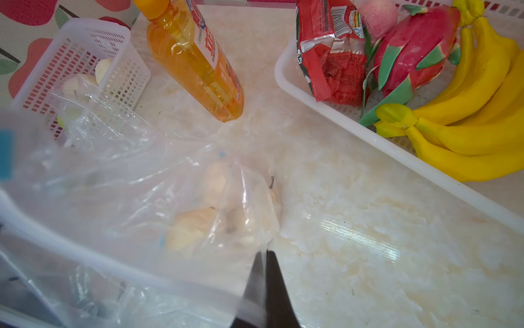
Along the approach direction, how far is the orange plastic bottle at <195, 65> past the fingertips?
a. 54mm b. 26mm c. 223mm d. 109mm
c. 223mm
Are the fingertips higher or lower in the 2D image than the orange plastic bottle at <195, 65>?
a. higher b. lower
b. lower
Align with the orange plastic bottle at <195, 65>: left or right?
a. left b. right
a. left
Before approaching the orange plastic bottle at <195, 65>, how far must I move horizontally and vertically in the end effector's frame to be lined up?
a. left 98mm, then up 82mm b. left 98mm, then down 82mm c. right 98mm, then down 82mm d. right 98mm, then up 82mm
a. left 98mm, then up 82mm
